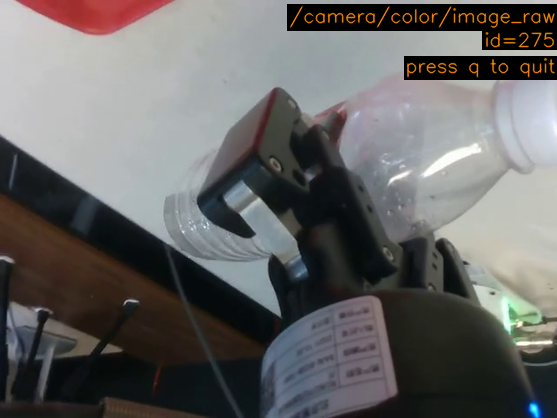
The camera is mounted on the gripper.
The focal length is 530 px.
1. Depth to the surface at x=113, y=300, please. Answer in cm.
112.3 cm.
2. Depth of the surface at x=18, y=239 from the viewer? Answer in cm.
Its depth is about 92.9 cm.
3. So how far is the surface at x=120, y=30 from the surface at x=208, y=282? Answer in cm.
Just about 64.2 cm.
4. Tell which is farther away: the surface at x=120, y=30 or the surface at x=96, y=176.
The surface at x=96, y=176 is the more distant one.
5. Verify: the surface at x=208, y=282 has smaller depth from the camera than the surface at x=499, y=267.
no
